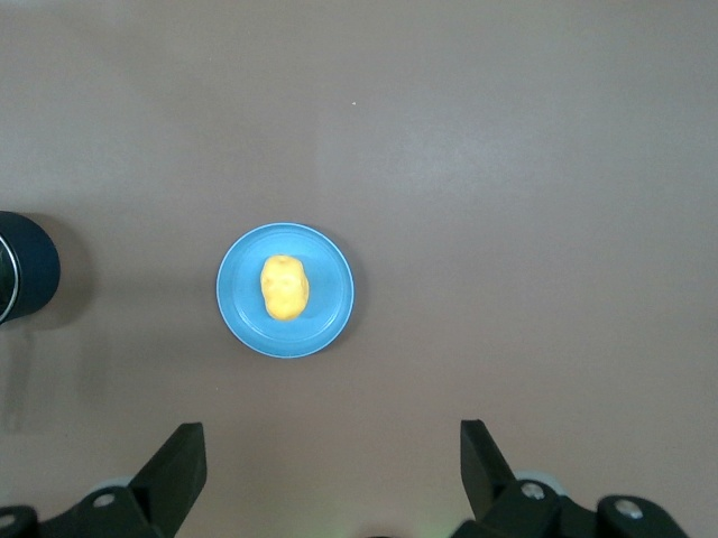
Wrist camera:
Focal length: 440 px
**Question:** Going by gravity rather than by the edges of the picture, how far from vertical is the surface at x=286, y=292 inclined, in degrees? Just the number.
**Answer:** 81

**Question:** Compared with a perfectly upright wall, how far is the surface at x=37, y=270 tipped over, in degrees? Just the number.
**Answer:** 2

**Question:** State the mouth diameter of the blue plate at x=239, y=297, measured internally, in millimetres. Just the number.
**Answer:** 183

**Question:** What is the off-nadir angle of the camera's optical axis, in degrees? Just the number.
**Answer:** 8

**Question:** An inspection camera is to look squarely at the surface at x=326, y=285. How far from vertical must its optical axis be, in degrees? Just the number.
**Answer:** 5

